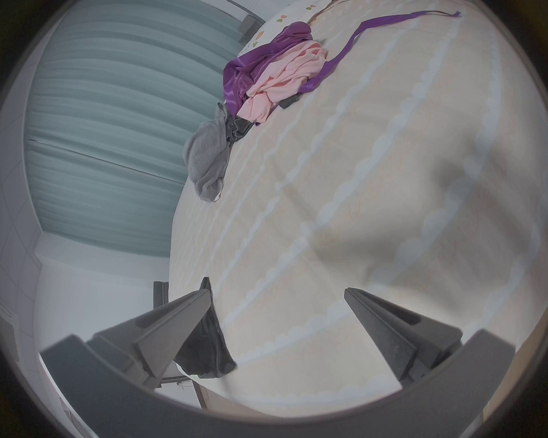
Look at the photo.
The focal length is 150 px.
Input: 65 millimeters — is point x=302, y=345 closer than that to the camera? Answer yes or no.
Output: no
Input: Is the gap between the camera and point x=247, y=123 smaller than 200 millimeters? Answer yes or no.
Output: no
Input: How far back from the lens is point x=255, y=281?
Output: approximately 204 millimeters
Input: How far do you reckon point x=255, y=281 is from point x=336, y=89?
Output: approximately 300 millimeters
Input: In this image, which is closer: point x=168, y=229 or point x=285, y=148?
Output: point x=285, y=148
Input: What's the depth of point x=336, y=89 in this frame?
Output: approximately 156 millimeters
